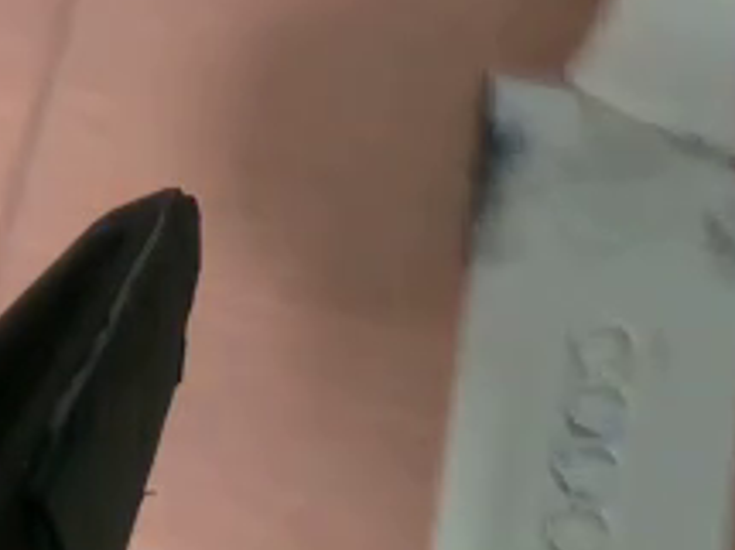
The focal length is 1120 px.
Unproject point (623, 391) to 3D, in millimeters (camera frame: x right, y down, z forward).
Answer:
(35, 16, 150)

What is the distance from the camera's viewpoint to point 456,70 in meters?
0.171

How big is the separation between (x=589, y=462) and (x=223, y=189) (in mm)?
69

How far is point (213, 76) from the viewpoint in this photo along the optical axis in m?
0.176

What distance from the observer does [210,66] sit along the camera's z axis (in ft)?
0.577

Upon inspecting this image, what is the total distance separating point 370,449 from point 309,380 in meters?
0.014

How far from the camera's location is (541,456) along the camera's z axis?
151mm

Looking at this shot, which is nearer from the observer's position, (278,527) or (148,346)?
(148,346)

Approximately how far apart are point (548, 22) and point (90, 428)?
10.0 centimetres

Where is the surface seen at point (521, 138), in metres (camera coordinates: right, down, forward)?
(0.022, -0.020, 0.158)

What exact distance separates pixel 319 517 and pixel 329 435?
1.2 centimetres

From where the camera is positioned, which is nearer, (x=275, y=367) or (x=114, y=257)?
(x=114, y=257)

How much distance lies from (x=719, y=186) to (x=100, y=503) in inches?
3.70

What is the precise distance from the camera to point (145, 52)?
0.581 ft

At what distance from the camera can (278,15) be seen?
0.175 metres

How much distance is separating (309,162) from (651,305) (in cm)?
5.6

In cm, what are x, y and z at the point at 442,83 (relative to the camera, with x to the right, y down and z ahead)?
(1.2, -2.9, 17.1)

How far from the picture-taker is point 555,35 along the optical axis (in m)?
0.169

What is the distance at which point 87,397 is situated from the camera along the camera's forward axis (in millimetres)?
100

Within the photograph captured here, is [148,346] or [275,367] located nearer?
[148,346]

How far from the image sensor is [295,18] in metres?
0.175
